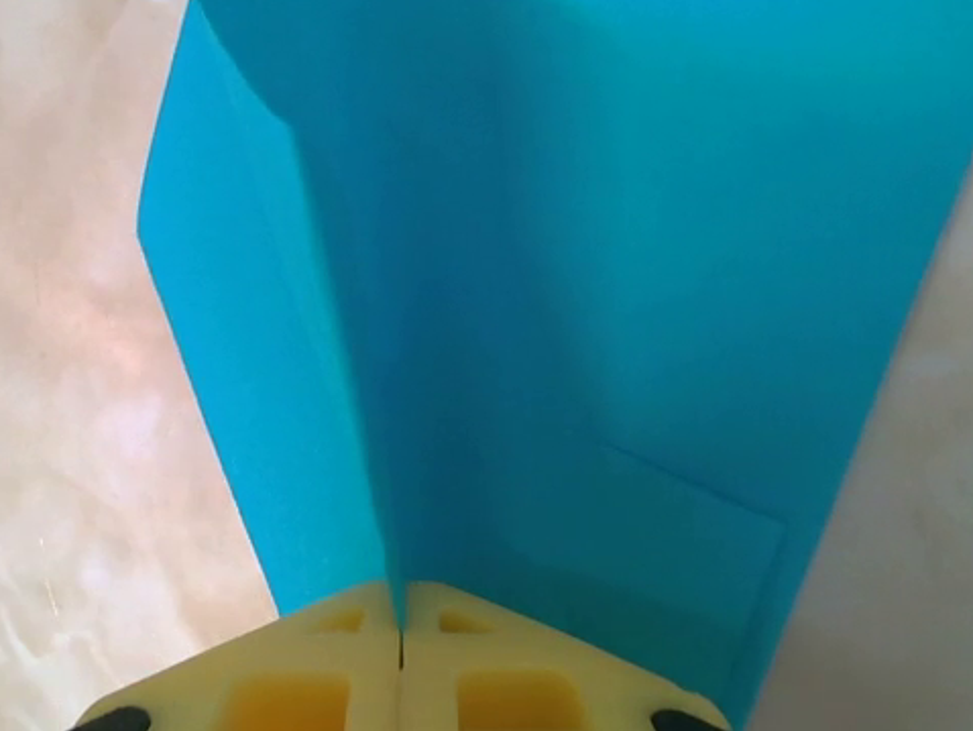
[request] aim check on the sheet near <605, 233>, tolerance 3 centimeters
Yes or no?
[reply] No
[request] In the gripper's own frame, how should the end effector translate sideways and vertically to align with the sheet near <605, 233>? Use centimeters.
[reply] right by 2.2 and up by 4.2
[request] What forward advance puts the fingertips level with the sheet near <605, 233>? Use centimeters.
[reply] 1.5
